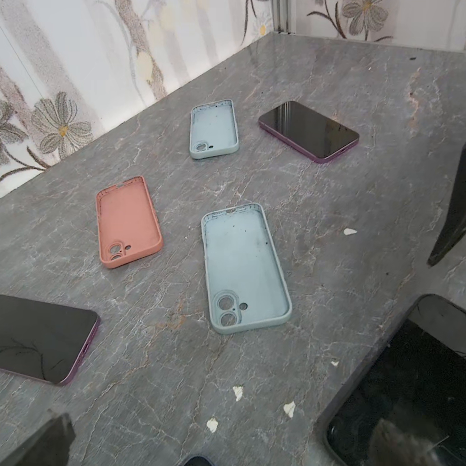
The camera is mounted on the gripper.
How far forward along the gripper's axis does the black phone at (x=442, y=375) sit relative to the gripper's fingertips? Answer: around 0.095 meters
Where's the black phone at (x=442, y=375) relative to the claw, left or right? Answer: right
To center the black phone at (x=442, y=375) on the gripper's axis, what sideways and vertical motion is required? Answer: right by 0.161 meters / down by 0.078 meters
